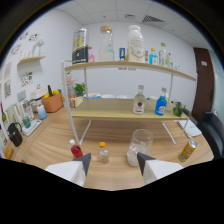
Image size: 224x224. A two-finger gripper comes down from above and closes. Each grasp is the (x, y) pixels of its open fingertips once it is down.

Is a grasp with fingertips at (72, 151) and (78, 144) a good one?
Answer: Yes

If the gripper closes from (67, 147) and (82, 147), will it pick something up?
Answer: Yes

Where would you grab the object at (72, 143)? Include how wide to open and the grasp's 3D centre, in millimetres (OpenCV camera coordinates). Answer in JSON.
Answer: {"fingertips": [[69, 147], [79, 147]], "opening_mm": 38, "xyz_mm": [-131, 122, 268]}

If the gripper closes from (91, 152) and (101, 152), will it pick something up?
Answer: No

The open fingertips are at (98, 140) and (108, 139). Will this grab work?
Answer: No

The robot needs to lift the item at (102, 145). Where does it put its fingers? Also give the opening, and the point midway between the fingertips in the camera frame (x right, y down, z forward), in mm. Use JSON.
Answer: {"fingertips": [[97, 150], [108, 149]], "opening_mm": 38, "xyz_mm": [-29, 122, 267]}

